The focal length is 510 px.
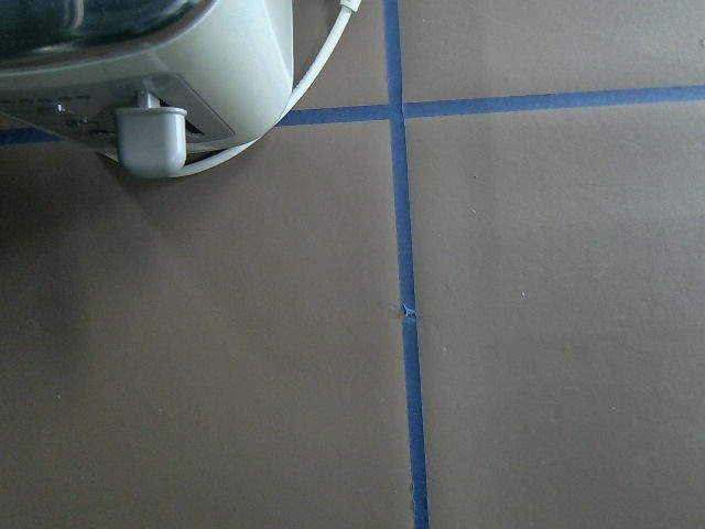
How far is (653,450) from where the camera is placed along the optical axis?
1.132 ft

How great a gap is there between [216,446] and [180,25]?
0.882 feet

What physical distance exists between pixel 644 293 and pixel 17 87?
362 millimetres

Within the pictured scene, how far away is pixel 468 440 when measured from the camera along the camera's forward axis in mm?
344

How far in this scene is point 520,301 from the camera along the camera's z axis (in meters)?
0.342

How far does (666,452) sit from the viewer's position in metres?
0.345

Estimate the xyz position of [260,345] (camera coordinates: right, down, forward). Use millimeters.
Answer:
(-62, 52, 341)

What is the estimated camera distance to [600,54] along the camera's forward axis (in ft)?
1.109

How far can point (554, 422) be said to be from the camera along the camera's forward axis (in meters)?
0.344

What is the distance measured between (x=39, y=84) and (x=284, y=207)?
0.176 m

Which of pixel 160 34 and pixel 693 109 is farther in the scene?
pixel 693 109

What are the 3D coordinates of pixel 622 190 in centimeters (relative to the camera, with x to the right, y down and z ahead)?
(18.0, -5.2, 34.1)

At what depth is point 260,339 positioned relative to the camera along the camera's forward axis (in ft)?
1.120

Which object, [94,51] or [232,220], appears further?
[232,220]

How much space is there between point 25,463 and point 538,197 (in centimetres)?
38.6

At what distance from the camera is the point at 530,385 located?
1.126ft

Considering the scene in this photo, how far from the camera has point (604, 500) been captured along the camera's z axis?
34.5cm

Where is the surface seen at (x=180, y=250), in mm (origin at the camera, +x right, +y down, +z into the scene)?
(-114, -11, 339)

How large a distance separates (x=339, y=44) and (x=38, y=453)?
33.8 centimetres

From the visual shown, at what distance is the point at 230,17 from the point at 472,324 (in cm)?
23.8

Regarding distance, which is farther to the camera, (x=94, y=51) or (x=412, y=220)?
(x=412, y=220)
